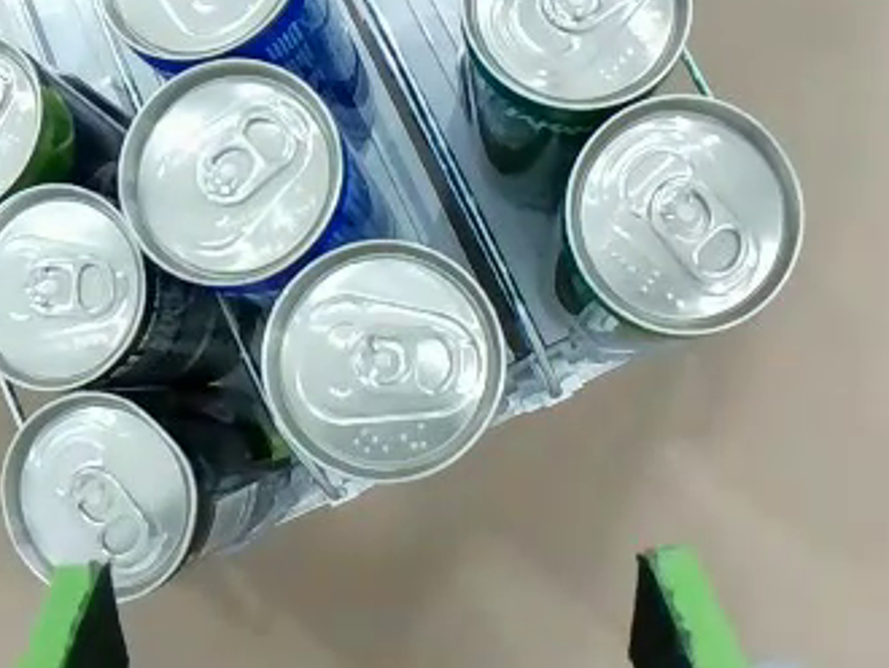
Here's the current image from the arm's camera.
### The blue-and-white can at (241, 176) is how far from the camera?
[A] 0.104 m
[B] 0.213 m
B

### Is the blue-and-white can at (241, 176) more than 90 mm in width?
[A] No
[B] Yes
A

